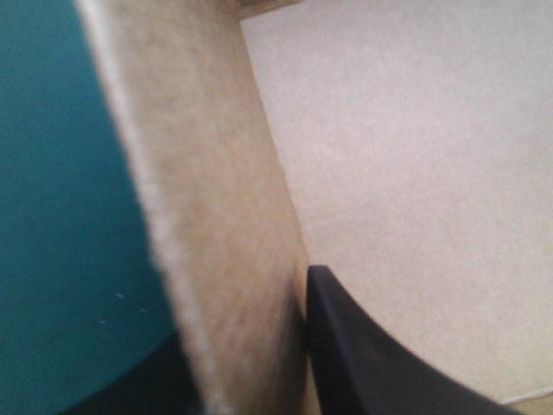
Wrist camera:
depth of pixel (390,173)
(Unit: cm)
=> Maybe 16.1 centimeters.
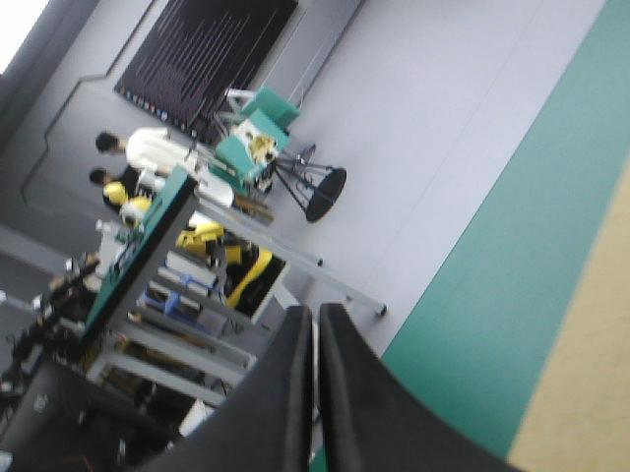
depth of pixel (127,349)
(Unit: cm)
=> Maybe 188.6 centimeters.
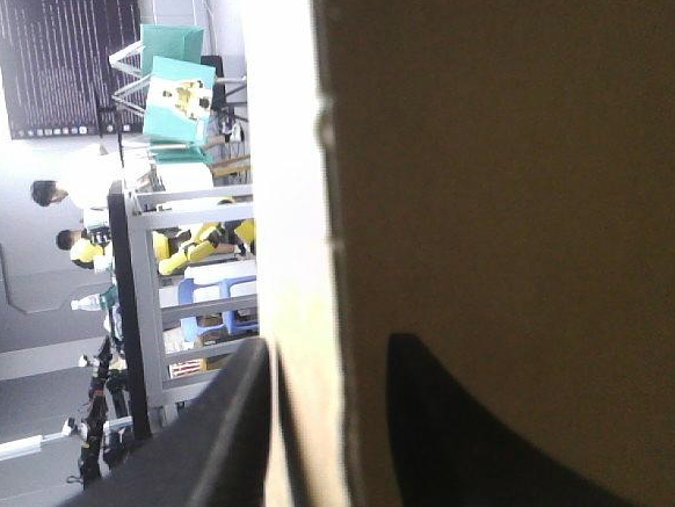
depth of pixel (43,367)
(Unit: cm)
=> Maybe 426.6 centimeters.
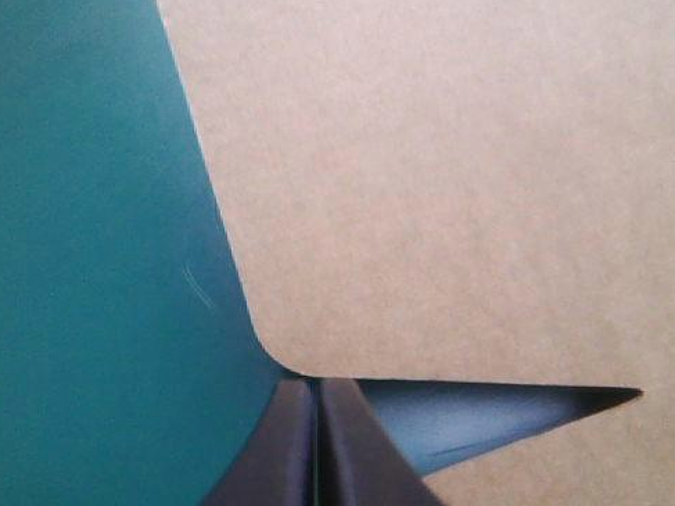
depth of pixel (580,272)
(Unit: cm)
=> Maybe 22.3 centimeters.
